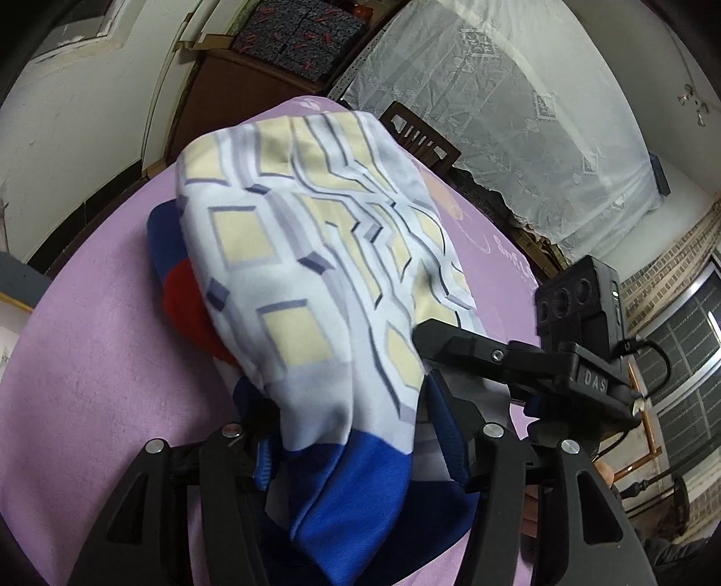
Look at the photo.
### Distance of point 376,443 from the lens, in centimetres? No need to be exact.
8 cm

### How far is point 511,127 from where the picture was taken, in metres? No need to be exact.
0.93 m

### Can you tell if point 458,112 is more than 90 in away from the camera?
Nope

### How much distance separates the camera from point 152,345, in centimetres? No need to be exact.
10 cm

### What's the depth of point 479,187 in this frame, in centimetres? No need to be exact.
122 cm

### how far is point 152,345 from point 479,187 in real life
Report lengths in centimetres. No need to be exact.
145 cm

